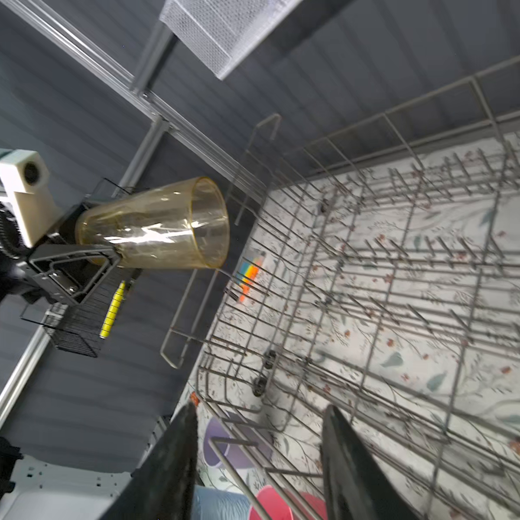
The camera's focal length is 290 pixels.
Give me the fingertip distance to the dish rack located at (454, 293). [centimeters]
40.0 cm.
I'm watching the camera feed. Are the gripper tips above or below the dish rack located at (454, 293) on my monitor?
Below.
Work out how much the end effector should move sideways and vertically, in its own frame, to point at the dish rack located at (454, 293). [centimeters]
26.9 cm to the right, then 13.5 cm down.
